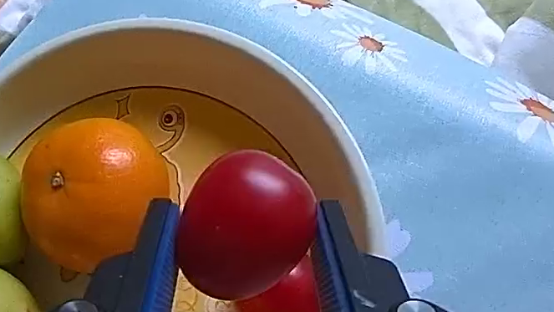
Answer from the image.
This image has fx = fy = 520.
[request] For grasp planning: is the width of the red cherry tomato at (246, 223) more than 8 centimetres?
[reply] No.
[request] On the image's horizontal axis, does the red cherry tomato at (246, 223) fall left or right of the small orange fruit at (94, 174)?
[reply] Right.
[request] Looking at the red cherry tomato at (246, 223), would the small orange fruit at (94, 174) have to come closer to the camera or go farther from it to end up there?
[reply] Closer.
